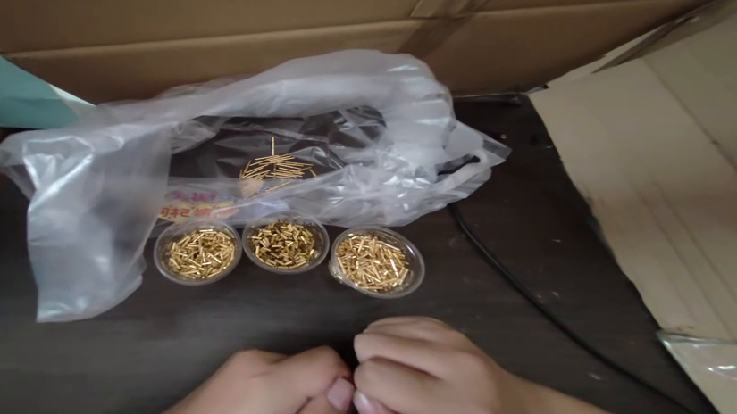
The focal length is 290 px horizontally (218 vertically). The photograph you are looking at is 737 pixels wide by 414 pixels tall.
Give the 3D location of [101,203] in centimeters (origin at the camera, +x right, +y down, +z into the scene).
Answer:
(-10.2, 0.1, 8.7)

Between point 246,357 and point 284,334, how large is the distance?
2.36 inches

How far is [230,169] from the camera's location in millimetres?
290

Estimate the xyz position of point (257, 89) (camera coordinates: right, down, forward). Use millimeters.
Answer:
(-41, -63, 104)

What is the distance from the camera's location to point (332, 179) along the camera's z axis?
297mm

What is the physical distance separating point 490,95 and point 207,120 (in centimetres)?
41.6

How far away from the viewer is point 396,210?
0.290 metres

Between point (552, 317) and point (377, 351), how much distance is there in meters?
0.201

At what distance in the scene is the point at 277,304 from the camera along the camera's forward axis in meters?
0.247

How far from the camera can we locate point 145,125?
0.086 metres

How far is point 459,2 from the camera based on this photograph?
0.235 meters

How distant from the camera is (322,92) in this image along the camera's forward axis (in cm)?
11.5

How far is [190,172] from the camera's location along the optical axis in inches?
11.29

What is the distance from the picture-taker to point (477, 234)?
35.7 centimetres

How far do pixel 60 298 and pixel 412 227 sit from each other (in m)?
0.293

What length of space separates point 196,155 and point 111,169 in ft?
0.739

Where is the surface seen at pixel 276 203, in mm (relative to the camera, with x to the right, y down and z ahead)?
(-82, -3, 265)
